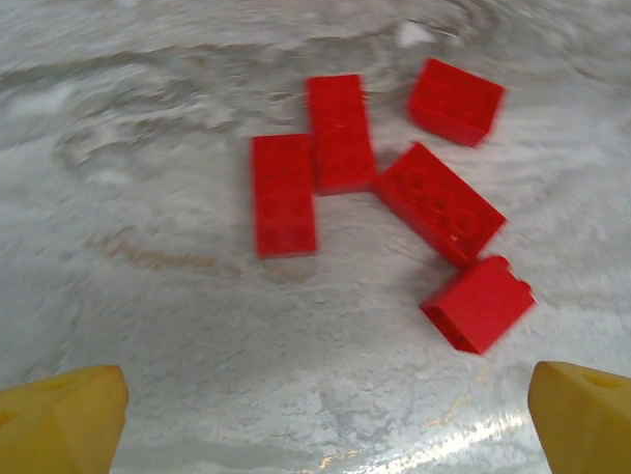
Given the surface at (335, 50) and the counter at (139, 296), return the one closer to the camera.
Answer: the counter at (139, 296)
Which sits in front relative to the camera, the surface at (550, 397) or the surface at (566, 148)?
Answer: the surface at (550, 397)
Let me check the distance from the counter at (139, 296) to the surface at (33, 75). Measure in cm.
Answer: 14.9 centimeters
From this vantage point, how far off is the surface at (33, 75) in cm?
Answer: 23.9 centimeters
